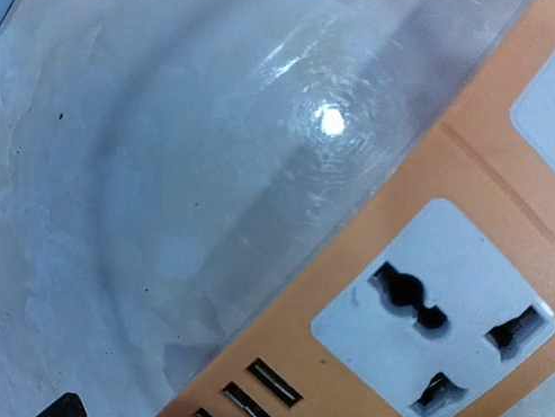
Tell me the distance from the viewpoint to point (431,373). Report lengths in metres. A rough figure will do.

It's about 0.06 meters away.

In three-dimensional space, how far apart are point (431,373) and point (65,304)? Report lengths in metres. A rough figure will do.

Approximately 0.13 meters.

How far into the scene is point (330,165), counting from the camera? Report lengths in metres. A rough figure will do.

I'd say 0.10 meters.

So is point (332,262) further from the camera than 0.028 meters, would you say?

Yes

